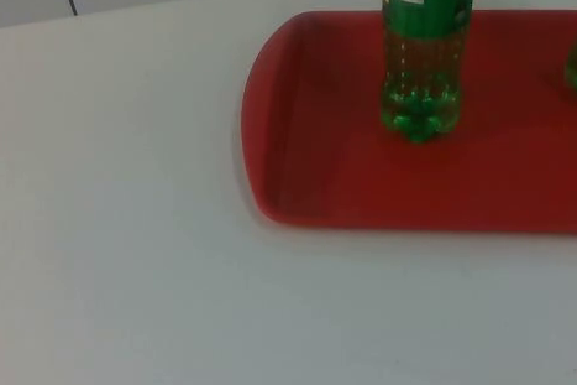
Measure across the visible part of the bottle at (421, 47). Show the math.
Physical span ≈ 5.3 cm
Edges: (385, 47), (463, 47)
Span in pixels = 463 - 385 = 78 px
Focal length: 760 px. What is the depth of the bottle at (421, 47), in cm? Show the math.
Depth = focal length · physical span / span in pixels = 760 · 5.3 / 78 = 51.6 cm
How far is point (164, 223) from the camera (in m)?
0.539
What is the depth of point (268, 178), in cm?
54.4
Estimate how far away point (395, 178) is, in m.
0.554
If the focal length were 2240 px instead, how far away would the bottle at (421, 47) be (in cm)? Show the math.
Depth = focal length · physical span / span in pixels = 2240 · 5.3 / 78 = 152.2 cm
